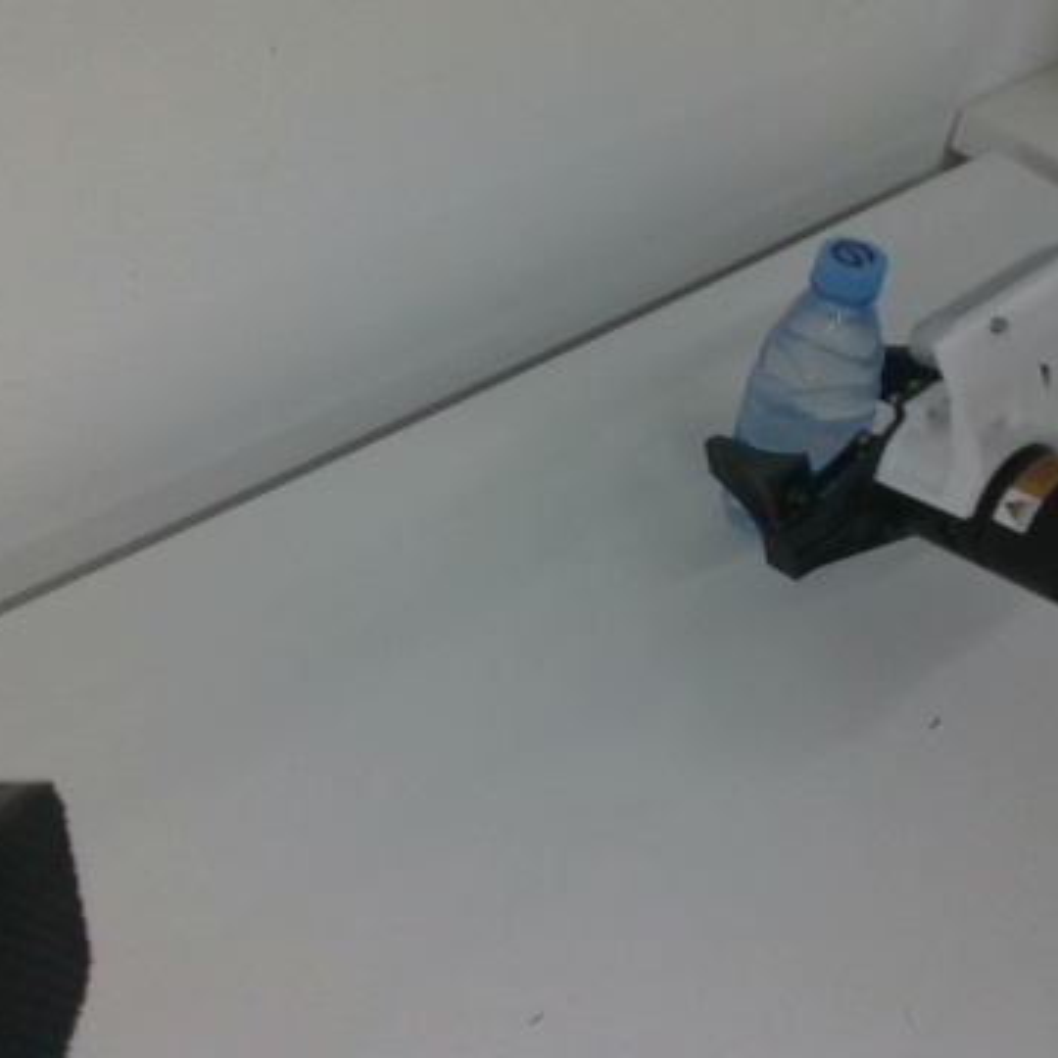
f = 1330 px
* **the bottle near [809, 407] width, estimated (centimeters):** 5
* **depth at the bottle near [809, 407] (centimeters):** 62
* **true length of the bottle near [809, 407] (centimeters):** 10
